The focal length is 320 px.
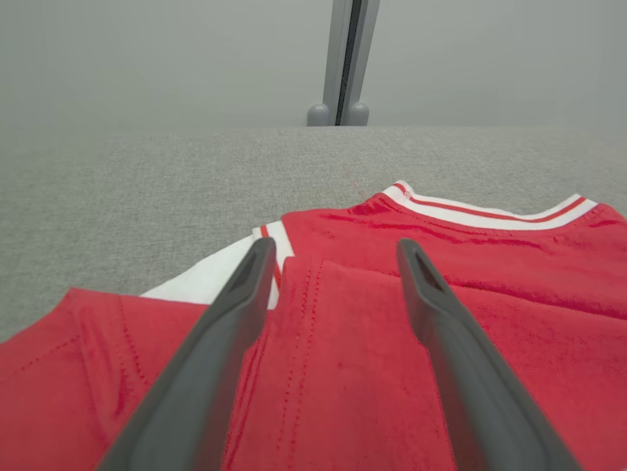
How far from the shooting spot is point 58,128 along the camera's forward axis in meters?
0.511

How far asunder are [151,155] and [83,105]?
14.26 inches

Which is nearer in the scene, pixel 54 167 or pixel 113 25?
pixel 54 167

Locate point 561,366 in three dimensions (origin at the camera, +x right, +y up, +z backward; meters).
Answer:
(0.115, -0.061, -0.137)

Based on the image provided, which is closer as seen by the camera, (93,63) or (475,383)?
(475,383)

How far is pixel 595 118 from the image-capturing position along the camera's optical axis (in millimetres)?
637

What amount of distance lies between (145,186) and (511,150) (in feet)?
0.959

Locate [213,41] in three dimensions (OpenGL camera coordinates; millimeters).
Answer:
(-139, 272, -450)

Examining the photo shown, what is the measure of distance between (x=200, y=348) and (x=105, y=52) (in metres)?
0.527

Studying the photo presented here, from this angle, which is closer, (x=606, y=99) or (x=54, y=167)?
(x=54, y=167)

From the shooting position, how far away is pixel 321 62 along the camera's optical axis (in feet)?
1.615

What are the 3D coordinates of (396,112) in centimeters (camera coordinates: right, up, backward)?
(15.7, 23.4, -58.6)

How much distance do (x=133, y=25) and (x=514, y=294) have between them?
1.726ft

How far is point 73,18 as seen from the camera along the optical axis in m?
0.405

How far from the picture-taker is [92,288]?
0.162m

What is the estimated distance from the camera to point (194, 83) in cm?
49.0

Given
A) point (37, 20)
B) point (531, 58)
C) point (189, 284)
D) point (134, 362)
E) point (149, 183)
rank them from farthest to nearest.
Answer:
point (531, 58), point (37, 20), point (149, 183), point (189, 284), point (134, 362)

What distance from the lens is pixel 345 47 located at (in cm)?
48.2

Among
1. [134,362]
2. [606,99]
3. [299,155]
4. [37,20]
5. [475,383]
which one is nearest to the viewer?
[475,383]

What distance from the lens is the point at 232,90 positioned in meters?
0.506

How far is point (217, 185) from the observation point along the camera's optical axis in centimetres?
21.8

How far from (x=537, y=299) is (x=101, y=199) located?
25.8 centimetres

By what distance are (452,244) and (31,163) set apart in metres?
0.282
